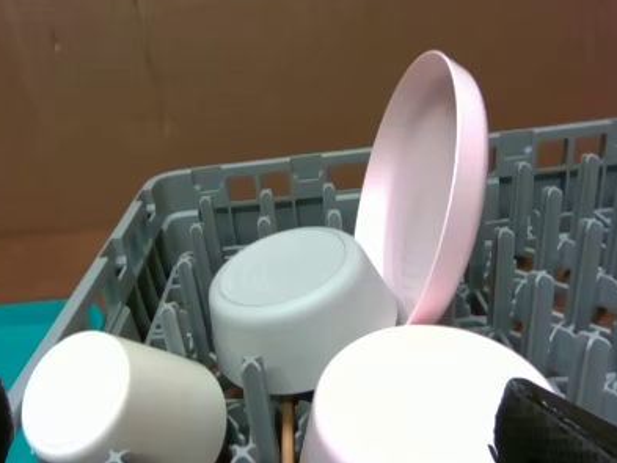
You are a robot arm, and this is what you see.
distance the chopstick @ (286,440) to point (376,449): 9.9 cm
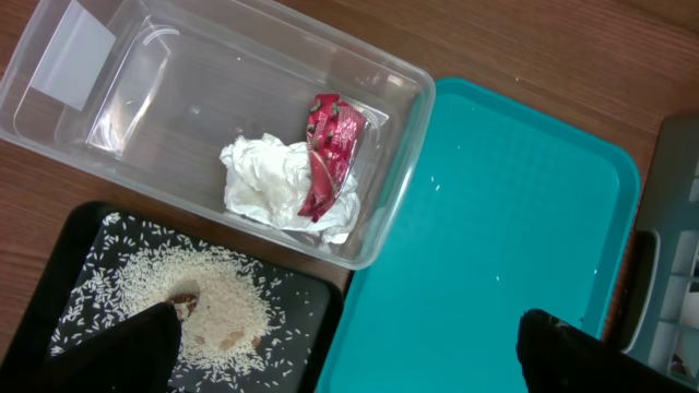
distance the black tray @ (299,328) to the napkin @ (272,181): 16.1 cm
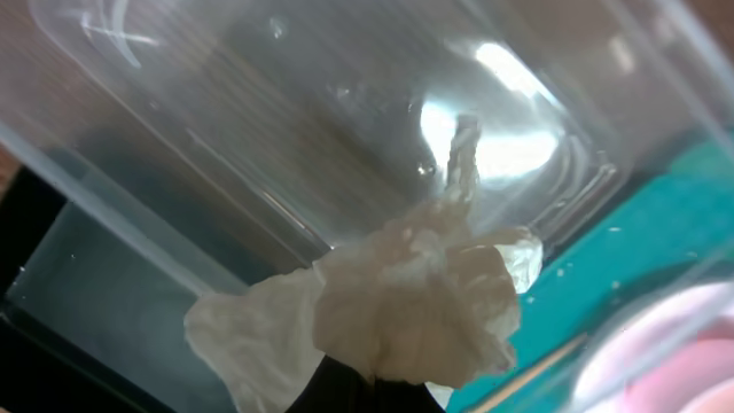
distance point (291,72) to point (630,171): 21.5 cm
